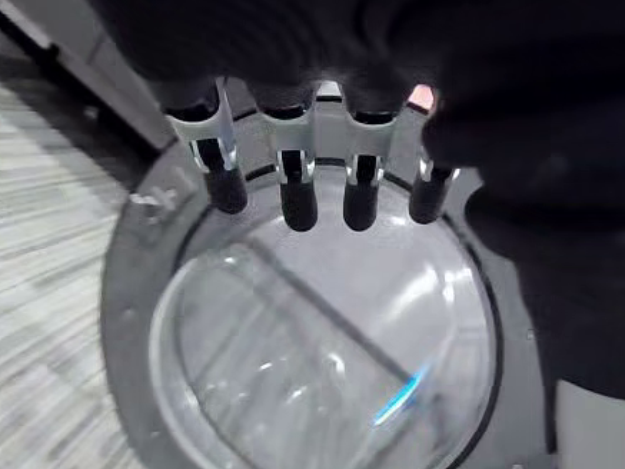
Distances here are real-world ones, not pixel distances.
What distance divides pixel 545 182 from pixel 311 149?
4.75 inches

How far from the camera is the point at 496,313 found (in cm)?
29.5

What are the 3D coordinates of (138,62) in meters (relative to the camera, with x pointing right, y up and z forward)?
(-0.032, 0.032, 0.092)

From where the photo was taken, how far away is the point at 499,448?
0.282 meters

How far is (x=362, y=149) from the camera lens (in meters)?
0.164

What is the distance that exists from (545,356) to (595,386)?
0.037 ft

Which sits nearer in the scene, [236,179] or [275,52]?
[275,52]

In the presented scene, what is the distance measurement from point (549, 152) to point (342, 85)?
4.5 cm

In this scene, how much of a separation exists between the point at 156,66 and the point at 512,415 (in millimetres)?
308

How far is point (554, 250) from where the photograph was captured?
65 millimetres

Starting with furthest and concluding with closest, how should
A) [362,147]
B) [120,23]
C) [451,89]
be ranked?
[362,147] > [120,23] > [451,89]

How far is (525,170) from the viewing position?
63 millimetres

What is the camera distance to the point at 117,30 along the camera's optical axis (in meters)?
0.089

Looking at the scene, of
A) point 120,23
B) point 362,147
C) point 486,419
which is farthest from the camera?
point 486,419

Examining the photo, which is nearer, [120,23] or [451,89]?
[451,89]

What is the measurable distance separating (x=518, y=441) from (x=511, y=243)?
0.913 ft

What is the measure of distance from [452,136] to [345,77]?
0.024 meters

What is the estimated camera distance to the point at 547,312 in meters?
0.075

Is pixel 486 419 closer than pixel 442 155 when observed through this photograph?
No

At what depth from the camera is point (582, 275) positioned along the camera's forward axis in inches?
2.53

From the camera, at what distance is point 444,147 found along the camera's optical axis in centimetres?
7.0

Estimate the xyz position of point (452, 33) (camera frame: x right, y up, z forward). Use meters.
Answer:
(0.018, 0.025, 0.056)

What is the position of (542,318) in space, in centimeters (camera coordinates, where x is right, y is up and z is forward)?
(4.5, -1.6, 7.7)
